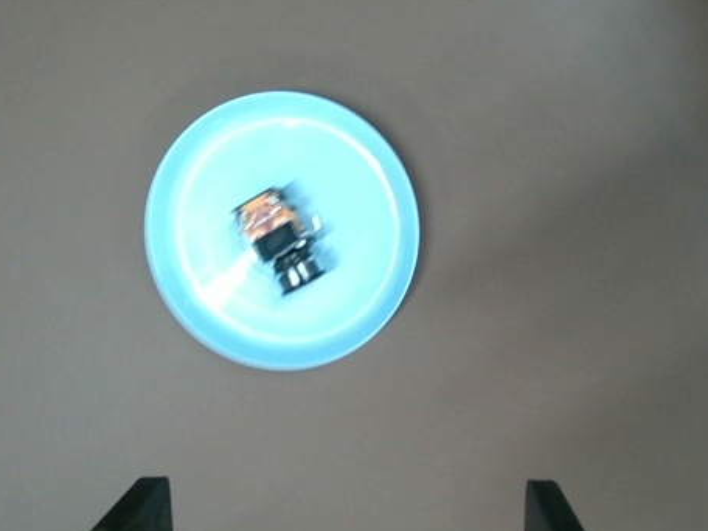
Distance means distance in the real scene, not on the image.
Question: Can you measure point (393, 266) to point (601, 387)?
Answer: 173 mm

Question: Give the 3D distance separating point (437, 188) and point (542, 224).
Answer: 77 mm

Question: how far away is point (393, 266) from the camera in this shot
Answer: 413 mm

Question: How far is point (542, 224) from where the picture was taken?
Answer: 410 mm

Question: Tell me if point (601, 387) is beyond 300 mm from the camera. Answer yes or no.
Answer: yes

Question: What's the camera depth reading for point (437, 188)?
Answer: 415 mm

